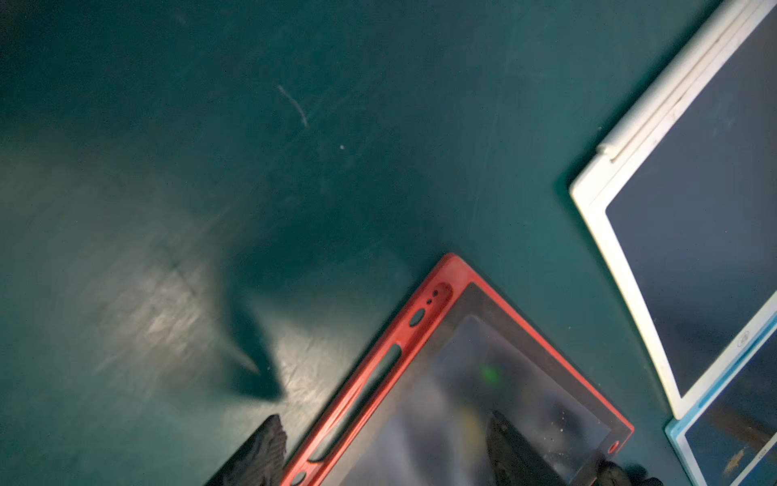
### What's the distance between the gripper's fingertips and the red drawing tablet? Answer in inches. Digits only.
1.8

